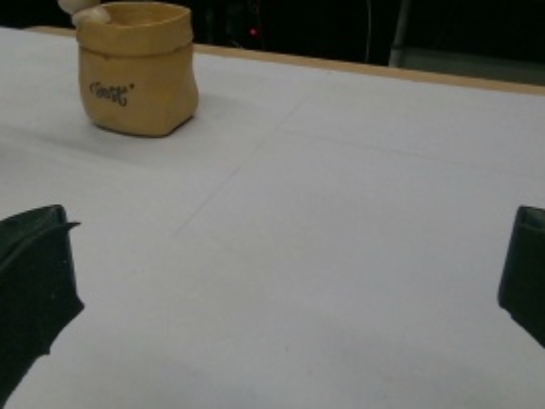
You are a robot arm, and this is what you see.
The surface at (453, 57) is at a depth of 159.2 cm.
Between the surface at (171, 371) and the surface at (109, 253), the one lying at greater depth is the surface at (109, 253).
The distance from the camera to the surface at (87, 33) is 27.3 cm.
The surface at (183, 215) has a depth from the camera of 23.2 cm.
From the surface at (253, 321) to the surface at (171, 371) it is 3.7 cm.
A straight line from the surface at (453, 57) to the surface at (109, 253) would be 165.9 cm long.
